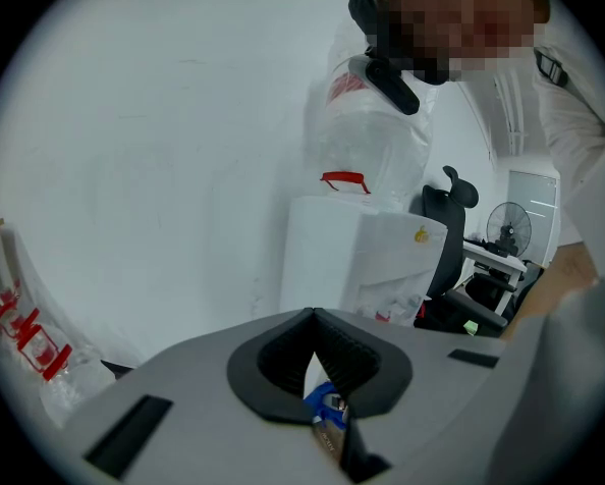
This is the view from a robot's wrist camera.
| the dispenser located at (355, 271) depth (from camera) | 17.2 cm |
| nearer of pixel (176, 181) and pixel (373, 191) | pixel (373, 191) |
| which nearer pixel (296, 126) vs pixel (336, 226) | pixel (336, 226) |
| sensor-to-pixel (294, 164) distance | 34.7 cm |
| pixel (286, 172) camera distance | 34.7 cm |
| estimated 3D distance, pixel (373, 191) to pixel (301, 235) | 15.8 cm |
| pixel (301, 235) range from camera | 30.4 cm |
